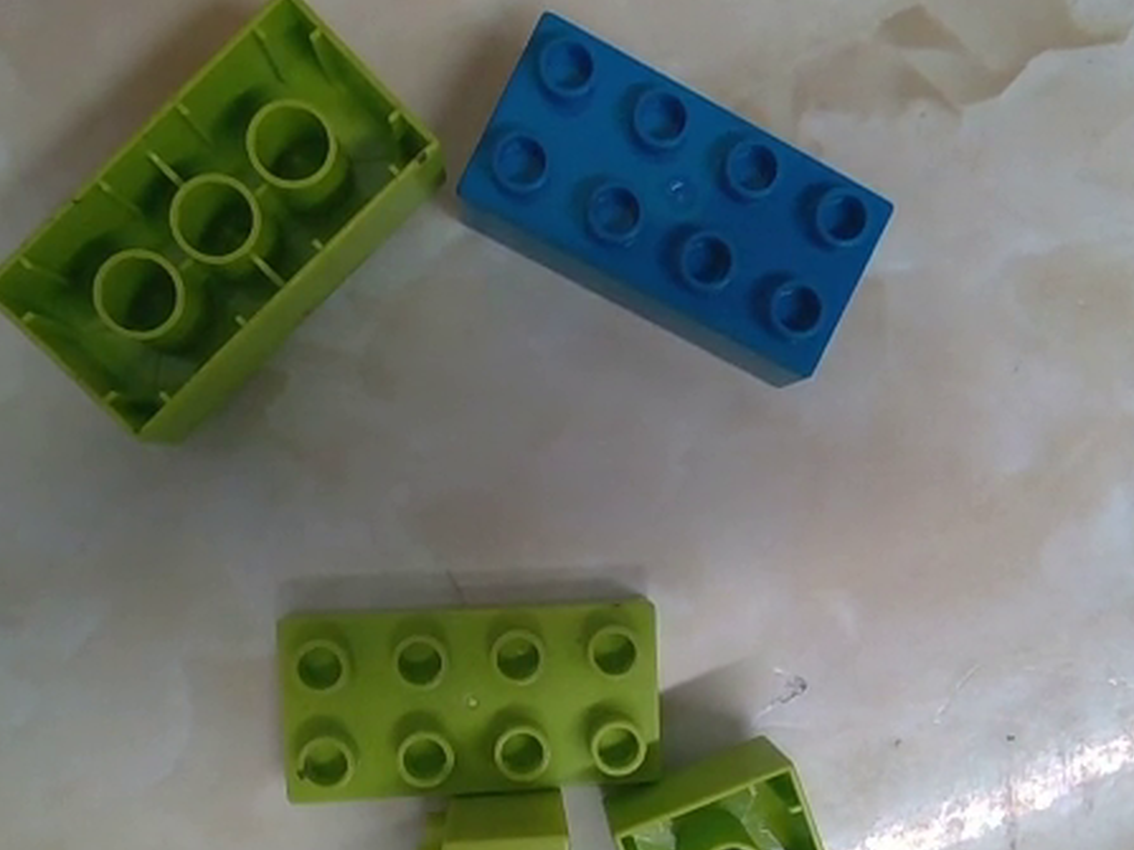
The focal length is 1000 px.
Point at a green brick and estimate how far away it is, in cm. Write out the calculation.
Pixel: (163, 285)
Opposite edges: (72, 374), (374, 76)
Apparent size = √((374 - 72)² + (374 - 76)²) = 424 px
Actual size ≈ 6.3 cm
Depth = focal length × actual size / apparent size = 1000 × 6.3 / 424 = 14.9 cm
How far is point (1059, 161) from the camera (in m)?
0.182
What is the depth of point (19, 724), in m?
0.170
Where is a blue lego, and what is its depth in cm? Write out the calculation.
Pixel: (610, 173)
Opposite edges: (494, 110), (849, 297)
Apparent size = √((849 - 494)² + (297 - 110)²) = 401 px
Actual size ≈ 6.2 cm
Depth = focal length × actual size / apparent size = 1000 × 6.2 / 401 = 15.5 cm
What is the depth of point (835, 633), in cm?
18.4
